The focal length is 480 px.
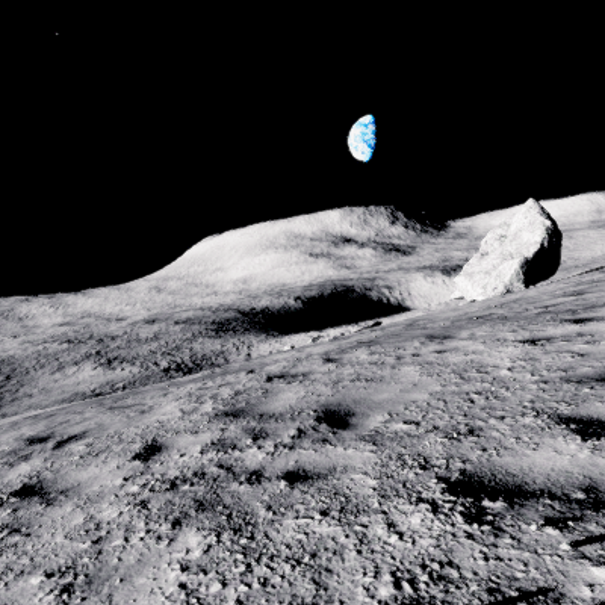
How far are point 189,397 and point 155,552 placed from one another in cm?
594

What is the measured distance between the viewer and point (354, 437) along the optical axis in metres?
3.91

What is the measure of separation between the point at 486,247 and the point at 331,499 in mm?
32728

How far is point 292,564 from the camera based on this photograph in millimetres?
2232

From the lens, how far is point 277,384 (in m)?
7.33

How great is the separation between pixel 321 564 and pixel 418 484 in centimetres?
84

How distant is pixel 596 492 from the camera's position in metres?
2.15

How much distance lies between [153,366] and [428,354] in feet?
228

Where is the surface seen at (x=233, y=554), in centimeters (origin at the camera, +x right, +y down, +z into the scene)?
(-35, 132, 248)

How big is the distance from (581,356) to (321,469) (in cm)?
316

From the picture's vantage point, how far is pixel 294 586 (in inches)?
81.0

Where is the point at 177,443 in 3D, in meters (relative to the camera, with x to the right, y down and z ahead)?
(-1.26, 1.50, 5.11)

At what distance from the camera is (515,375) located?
4.65 metres

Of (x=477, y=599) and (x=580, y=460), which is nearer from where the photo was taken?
(x=477, y=599)

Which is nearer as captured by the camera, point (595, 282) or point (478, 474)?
point (478, 474)

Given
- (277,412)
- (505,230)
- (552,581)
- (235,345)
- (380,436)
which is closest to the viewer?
(552,581)

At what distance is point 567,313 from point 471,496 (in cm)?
585

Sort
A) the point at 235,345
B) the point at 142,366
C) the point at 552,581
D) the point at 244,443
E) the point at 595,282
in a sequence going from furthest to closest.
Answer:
the point at 235,345
the point at 142,366
the point at 595,282
the point at 244,443
the point at 552,581

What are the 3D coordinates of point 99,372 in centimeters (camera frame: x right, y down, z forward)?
(-2917, 1078, 7427)

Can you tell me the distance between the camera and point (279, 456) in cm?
391

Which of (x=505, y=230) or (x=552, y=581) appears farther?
(x=505, y=230)

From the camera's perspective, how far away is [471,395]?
4322 millimetres

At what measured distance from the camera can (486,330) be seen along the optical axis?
7601mm
